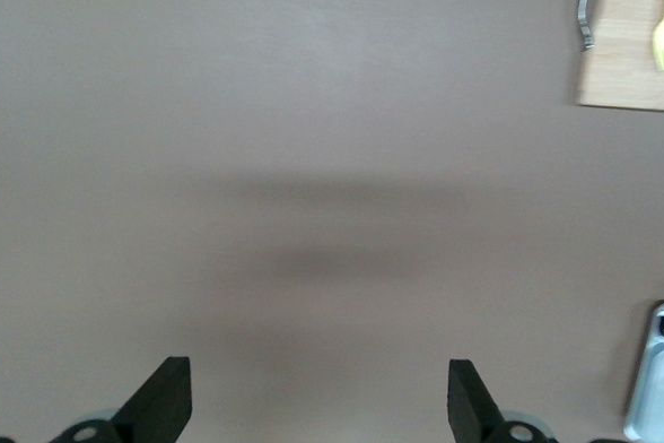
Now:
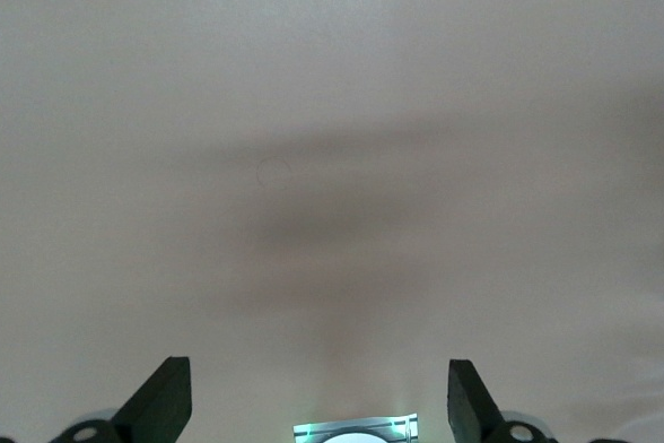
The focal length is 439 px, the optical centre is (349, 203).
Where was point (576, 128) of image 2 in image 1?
[525, 244]
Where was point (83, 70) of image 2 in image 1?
[50, 110]
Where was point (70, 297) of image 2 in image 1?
out of view
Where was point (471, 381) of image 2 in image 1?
on the gripper
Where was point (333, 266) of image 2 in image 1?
[265, 341]
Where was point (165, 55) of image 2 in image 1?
[133, 110]
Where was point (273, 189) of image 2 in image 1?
[217, 254]
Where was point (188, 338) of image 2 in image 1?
[102, 392]
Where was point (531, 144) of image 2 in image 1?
[479, 252]
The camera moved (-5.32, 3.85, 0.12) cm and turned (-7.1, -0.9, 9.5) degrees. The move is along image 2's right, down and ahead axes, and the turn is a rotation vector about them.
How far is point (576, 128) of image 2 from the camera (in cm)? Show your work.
In image 1: (525, 244)
Lens distortion: small
With the camera's turn undone = (525, 244) rotated by (7.1, 0.9, -9.5) degrees = (533, 159)
Parallax in x = 533 - 576 = -43 px
Pixels from centre = 533 - 349 = 184 px
Depth = (focal length · move right - pixels from centre · move ahead) / parallax = (439 · (-5.32) - 184 · 0.12) / (-43) = (-2335.48 - 22.08) / (-43) = -2357.56 / (-43) = 54.8 cm
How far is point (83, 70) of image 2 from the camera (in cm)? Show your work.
In image 1: (50, 110)
Lens distortion: small
With the camera's turn undone = (50, 110) rotated by (7.1, 0.9, -9.5) degrees = (36, 105)
Parallax in x = 36 - 83 = -47 px
Pixels from centre = 36 - 349 = -313 px
Depth = (focal length · move right - pixels from centre · move ahead) / parallax = (439 · (-5.32) - (-313) · 0.12) / (-47) = (-2335.48 - (-37.56)) / (-47) = -2297.92 / (-47) = 48.9 cm
